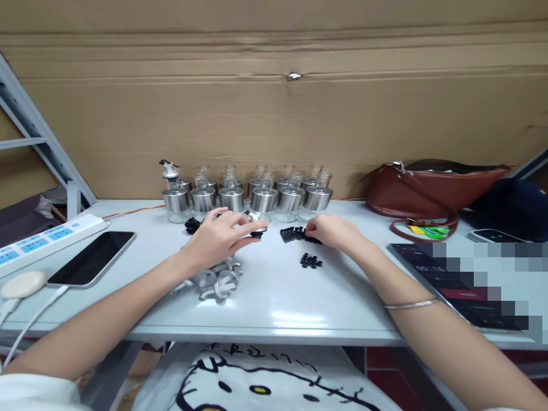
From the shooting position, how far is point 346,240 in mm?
300

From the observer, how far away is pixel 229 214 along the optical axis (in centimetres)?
25.1

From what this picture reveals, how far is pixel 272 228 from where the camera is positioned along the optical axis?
1.384 feet

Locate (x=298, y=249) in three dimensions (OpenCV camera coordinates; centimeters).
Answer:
(4.1, 11.2, 37.3)

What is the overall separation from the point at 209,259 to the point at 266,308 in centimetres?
12.5

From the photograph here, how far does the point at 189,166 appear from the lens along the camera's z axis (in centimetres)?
42.9

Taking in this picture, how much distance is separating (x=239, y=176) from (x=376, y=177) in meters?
0.329

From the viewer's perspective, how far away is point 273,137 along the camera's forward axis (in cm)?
43.5

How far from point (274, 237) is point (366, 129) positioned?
0.368 m

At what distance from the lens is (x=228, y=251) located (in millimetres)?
235

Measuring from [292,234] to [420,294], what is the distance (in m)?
0.204

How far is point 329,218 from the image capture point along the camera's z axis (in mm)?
349

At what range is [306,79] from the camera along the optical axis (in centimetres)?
36.5

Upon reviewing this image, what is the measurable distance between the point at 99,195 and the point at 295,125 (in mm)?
599

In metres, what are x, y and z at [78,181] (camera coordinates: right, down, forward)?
(-0.530, -0.087, 0.378)

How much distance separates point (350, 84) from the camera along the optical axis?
0.381m

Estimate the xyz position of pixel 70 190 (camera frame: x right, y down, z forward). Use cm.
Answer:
(-54.9, -5.3, 37.2)

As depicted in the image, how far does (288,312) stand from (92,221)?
17.53 inches
